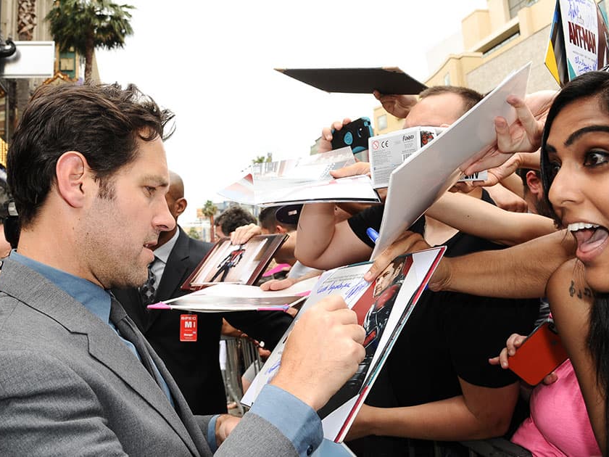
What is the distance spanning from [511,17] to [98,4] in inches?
1277

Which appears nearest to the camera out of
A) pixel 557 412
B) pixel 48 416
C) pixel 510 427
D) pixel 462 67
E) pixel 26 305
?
pixel 48 416

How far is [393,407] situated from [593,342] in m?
0.88

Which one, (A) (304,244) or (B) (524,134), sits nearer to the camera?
(B) (524,134)

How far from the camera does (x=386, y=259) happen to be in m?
1.54

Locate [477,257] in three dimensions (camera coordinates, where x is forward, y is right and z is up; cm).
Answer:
(188, 61, -10)

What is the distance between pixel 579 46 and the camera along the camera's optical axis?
209 centimetres

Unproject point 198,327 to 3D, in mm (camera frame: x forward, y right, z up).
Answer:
(3109, -621, -579)

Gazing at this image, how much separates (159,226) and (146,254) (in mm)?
100

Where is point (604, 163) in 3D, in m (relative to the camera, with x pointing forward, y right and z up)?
(1.37, 0.78, 0.17)

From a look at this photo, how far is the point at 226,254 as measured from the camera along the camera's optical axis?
2759 mm

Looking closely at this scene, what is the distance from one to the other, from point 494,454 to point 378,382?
0.55 meters

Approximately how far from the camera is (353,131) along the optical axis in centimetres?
241

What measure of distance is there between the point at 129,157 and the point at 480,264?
1.24 m

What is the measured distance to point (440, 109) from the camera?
2.20 metres

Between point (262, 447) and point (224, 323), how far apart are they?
3692mm

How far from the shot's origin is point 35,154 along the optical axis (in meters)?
1.66

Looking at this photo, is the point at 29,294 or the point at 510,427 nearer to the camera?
the point at 29,294

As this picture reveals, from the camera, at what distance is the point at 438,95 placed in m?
2.26

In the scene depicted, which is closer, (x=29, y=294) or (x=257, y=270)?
(x=29, y=294)

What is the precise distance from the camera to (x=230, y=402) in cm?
630

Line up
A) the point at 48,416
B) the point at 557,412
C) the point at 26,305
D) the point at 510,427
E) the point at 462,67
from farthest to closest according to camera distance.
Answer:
the point at 462,67
the point at 510,427
the point at 557,412
the point at 26,305
the point at 48,416

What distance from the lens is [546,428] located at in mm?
1771
